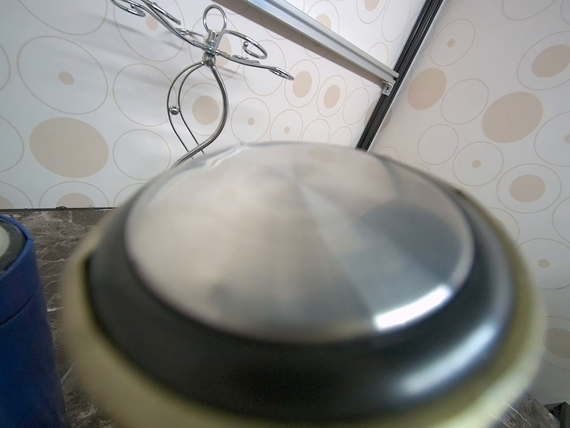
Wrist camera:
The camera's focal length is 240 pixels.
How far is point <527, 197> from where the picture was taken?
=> 52.5 centimeters.
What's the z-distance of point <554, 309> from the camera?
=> 50.1 centimeters.
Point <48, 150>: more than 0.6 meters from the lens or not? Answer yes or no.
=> No.
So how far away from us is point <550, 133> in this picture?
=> 49.1 centimeters.
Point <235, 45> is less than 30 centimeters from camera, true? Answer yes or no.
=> No.
